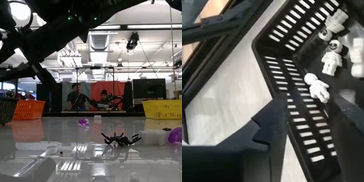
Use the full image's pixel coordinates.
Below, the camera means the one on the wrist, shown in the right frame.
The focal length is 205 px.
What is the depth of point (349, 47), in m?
0.20
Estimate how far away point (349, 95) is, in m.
0.19
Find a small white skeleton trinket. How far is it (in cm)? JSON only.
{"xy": [317, 86], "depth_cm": 20.3}
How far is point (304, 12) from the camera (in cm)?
20.6
